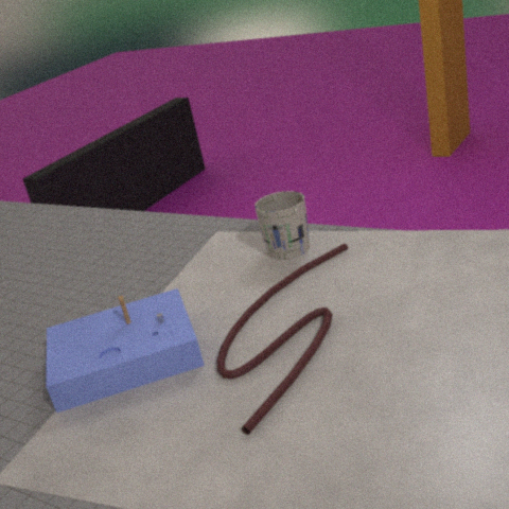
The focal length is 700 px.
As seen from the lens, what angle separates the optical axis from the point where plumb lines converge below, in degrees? 64
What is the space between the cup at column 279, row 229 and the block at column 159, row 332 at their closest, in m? 0.111
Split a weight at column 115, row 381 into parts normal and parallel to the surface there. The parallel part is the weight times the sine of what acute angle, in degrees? 90
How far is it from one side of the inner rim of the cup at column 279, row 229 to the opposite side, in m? 0.046
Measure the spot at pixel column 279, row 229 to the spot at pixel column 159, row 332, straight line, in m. 0.171
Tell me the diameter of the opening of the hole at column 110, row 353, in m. 0.017
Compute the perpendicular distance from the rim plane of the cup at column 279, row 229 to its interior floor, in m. 0.050
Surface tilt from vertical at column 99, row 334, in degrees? 90
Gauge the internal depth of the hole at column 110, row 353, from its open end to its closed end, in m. 0.003
